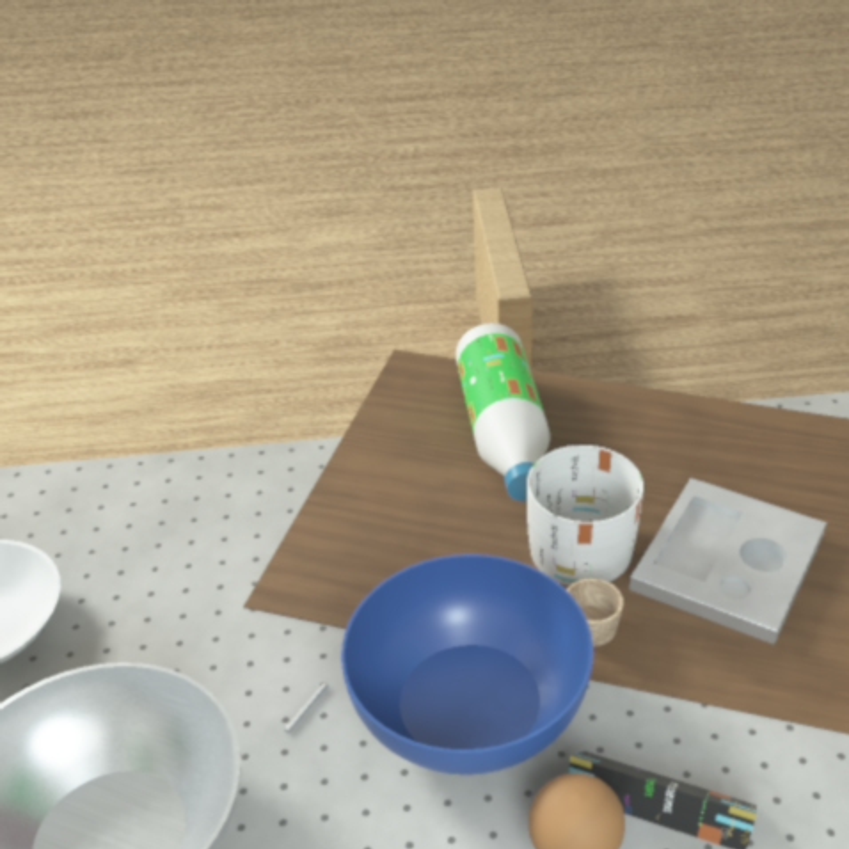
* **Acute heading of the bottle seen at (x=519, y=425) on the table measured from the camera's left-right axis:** 84 deg
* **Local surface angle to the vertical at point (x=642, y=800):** 0 deg
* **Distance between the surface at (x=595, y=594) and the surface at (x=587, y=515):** 9.2 cm
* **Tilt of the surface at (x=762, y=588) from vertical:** 90 deg
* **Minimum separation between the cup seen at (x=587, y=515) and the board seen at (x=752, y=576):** 0.9 cm
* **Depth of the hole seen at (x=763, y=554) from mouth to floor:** 1.3 cm
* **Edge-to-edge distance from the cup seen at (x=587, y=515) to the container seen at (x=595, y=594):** 1.5 cm
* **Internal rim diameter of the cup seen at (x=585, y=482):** 8.1 cm
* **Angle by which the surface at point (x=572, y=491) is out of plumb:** 3 deg
